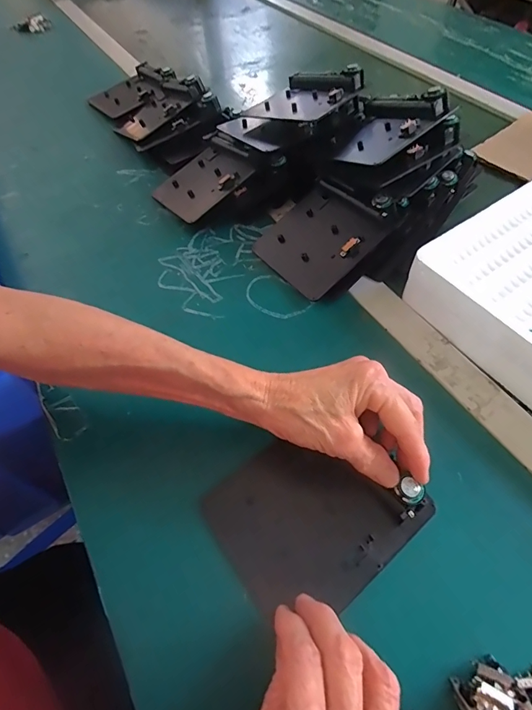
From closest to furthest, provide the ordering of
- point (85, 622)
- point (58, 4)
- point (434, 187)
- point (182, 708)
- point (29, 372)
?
point (182, 708), point (29, 372), point (434, 187), point (85, 622), point (58, 4)

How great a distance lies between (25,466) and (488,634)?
480mm

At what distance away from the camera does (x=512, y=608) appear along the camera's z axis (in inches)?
10.92

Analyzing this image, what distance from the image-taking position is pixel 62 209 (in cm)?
49.2

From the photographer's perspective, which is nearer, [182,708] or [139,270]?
[182,708]

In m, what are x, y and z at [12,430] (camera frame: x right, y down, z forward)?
(-0.261, 0.075, 0.427)

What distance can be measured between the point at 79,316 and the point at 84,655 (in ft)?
1.31

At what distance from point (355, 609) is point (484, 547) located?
0.10 m

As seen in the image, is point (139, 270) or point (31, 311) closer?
point (31, 311)

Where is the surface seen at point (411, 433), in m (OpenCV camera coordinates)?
(0.096, 0.050, 0.269)

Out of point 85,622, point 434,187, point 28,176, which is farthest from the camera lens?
point 28,176

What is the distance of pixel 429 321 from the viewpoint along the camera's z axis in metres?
0.39

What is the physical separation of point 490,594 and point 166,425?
0.26 metres

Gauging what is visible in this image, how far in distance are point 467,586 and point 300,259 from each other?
0.31 metres

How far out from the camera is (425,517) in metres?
0.29

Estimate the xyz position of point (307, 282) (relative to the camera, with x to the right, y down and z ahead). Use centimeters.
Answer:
(4.2, -7.5, 40.3)

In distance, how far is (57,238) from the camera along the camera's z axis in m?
0.46

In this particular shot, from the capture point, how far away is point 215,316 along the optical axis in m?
0.40

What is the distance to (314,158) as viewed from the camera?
1.480 ft

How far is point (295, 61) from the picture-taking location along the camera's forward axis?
788 millimetres

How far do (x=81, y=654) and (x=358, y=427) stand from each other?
42.0 cm

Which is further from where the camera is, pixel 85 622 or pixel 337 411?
pixel 85 622

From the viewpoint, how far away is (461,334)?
1.188ft
